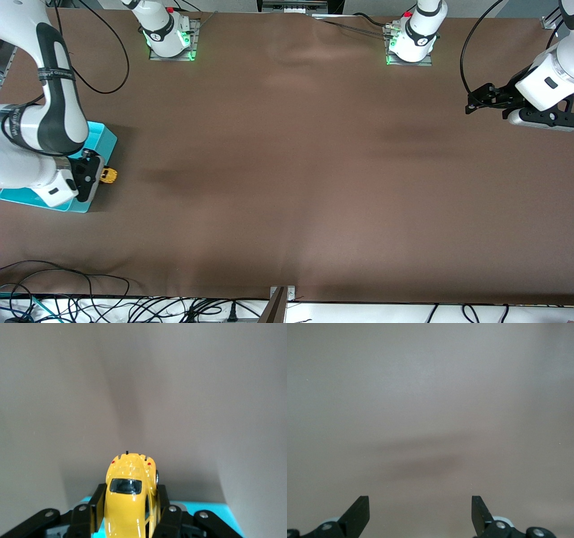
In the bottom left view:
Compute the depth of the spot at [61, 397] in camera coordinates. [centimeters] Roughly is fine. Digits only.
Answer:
35
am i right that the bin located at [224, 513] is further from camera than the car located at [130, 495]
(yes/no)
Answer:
yes
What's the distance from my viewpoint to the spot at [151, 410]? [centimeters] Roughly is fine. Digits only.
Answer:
31
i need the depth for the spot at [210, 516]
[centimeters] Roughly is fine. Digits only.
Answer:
10
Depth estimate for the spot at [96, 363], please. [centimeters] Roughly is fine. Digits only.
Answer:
32
